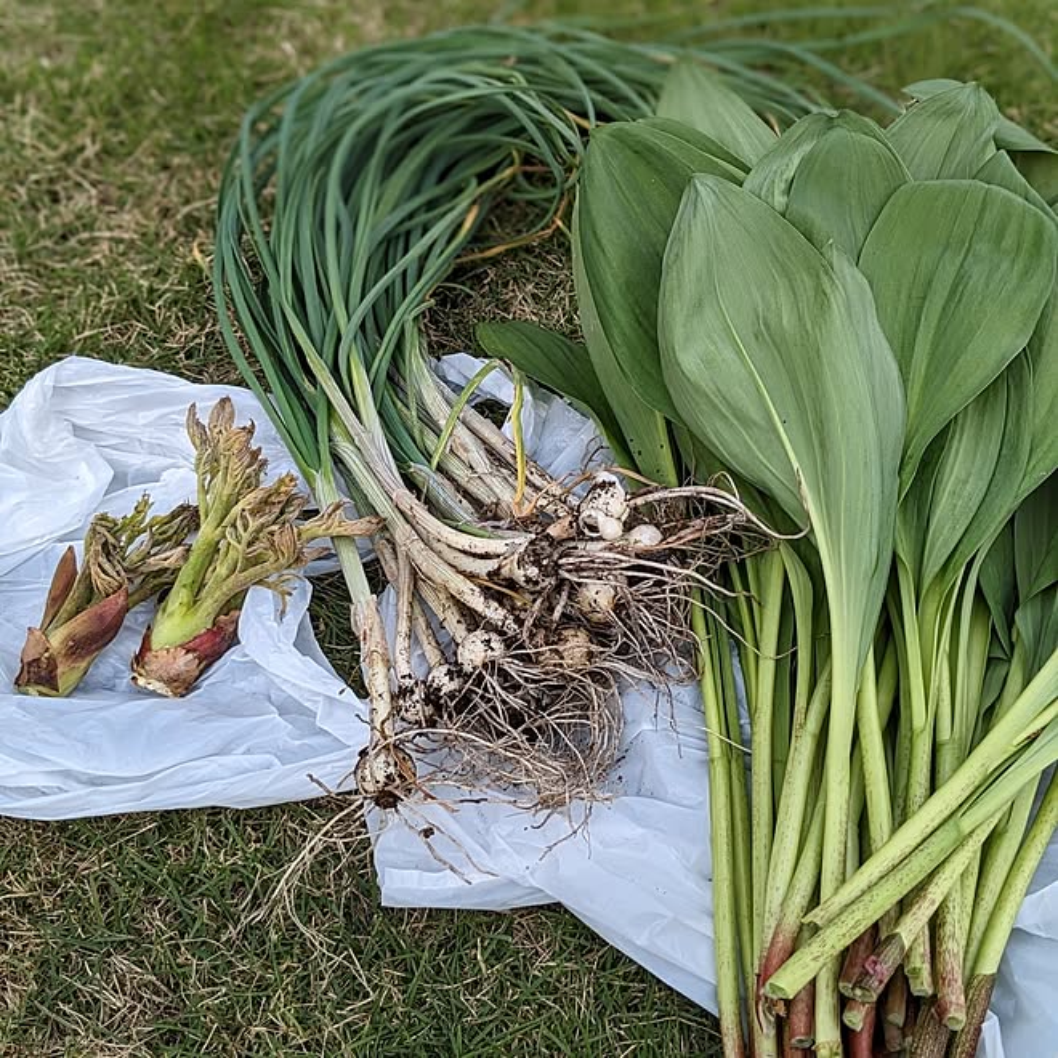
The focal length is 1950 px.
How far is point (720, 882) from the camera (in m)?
0.745
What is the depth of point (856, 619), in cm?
72.1
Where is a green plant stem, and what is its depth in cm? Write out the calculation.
Pixel: (763, 730)
Edges: (757, 957), (773, 550)
Size in the image = √((773 − 757)² + (957 − 550)²) = 407 px
Actual size ≈ 15.9 cm
Depth = focal length × actual size ÷ size in the image = 1950 × 15.9 ÷ 407 = 76.2 cm
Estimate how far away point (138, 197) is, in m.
1.025
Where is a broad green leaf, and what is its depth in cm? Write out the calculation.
Pixel: (789, 383)
Edges: (698, 177), (866, 648)
Size in the image = √((866 − 698)² + (648 − 177)²) = 500 px
Actual size ≈ 18.4 cm
Depth = focal length × actual size ÷ size in the image = 1950 × 18.4 ÷ 500 = 71.8 cm
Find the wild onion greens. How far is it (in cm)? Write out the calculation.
Pixel: (414, 443)
Edges: (420, 45), (536, 795)
Size in the image = √((536 − 420)² + (795 − 45)²) = 759 px
Actual size ≈ 33.2 cm
Depth = focal length × actual size ÷ size in the image = 1950 × 33.2 ÷ 759 = 85.3 cm
